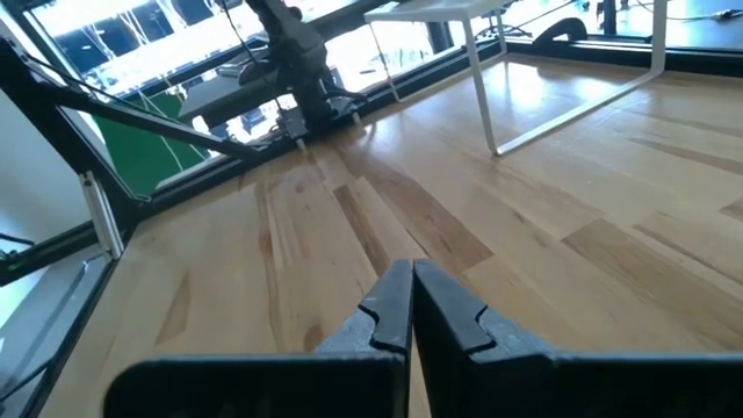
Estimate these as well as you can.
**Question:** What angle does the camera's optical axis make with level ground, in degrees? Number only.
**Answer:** 31

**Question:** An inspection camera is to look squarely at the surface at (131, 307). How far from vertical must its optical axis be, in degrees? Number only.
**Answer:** 0

